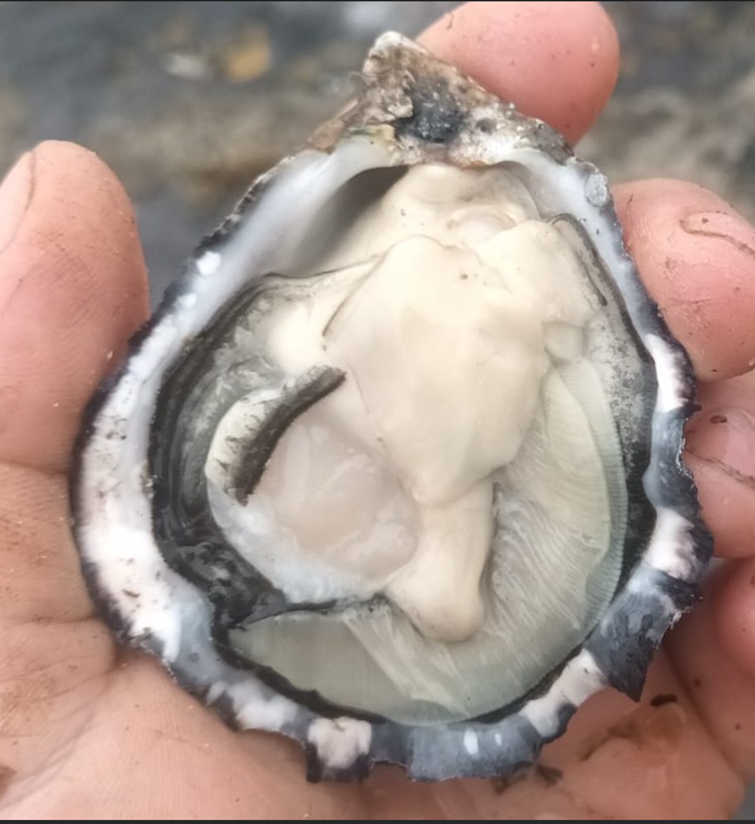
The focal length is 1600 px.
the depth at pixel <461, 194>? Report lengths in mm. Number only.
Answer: 189
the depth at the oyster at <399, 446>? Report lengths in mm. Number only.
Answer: 181
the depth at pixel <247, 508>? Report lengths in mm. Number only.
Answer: 185
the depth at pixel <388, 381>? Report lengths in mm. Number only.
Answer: 181
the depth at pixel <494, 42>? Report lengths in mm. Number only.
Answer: 205
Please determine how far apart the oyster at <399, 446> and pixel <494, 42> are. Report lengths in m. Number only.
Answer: 0.057
